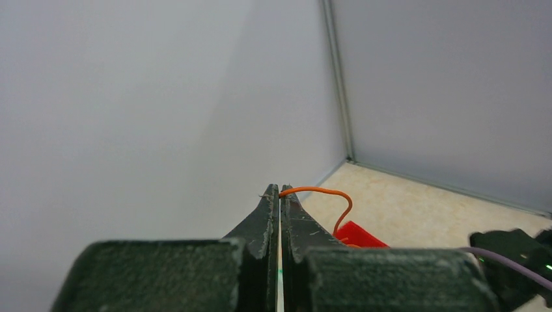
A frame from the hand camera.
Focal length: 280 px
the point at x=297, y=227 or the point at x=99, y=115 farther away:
the point at x=99, y=115
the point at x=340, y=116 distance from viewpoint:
110.6 cm
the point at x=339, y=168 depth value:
114.4 cm
